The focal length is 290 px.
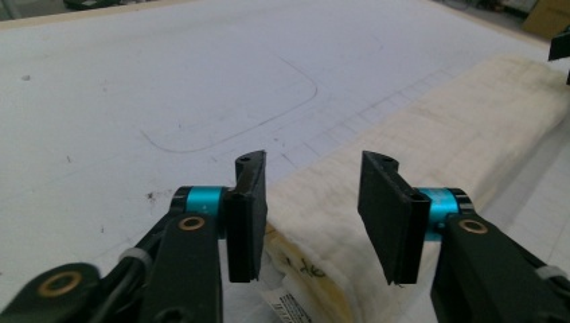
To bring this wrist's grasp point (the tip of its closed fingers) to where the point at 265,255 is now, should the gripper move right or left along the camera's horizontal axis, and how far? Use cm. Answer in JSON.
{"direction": "left", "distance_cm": 1.9}

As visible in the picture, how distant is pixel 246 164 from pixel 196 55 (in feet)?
0.689

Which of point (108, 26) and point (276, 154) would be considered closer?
point (276, 154)

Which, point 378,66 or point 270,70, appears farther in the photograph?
point 378,66

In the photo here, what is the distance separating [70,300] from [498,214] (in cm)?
20.7

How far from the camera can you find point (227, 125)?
201 mm

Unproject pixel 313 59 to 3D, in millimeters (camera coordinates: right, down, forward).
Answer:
(29, -97, 282)

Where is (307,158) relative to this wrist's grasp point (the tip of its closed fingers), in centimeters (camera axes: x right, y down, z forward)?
(0.4, -0.8, 7.5)

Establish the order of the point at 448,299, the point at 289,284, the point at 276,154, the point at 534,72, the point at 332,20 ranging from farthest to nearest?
the point at 332,20 → the point at 534,72 → the point at 276,154 → the point at 289,284 → the point at 448,299

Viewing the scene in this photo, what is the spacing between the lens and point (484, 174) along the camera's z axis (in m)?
0.162

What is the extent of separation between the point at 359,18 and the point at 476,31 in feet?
0.550

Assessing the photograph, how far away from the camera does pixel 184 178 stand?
0.542 feet

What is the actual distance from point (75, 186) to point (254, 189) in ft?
0.419

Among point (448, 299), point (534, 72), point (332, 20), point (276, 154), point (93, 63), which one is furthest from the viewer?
point (332, 20)

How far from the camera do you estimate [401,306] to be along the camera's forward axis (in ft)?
0.419

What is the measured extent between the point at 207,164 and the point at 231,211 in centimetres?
10.7

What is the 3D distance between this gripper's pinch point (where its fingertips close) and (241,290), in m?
0.059

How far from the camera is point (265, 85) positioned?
0.791 ft

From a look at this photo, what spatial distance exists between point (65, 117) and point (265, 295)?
17.2 cm

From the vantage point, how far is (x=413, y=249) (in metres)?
0.072

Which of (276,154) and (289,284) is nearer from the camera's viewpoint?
(289,284)

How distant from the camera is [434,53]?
1.080ft

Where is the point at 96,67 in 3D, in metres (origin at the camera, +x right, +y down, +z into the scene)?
(-0.151, -0.074, 0.232)

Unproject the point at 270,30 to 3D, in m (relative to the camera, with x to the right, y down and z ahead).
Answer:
(-0.014, -0.142, 0.318)

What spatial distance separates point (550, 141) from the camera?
0.766 ft

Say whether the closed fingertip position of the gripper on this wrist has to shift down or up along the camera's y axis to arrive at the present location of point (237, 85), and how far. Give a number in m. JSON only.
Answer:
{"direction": "up", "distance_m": 0.067}

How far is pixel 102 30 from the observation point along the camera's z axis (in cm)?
27.8
